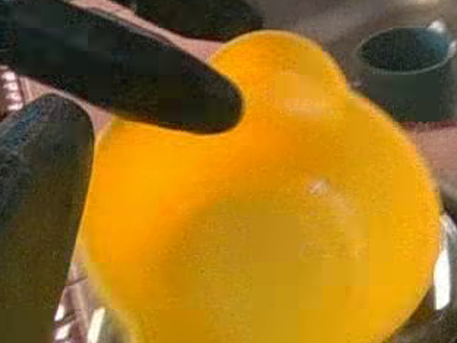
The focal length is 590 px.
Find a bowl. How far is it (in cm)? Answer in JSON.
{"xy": [267, 216], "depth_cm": 20.6}
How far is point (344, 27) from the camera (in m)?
0.686
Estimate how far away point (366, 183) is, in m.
0.198
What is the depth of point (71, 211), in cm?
8.7
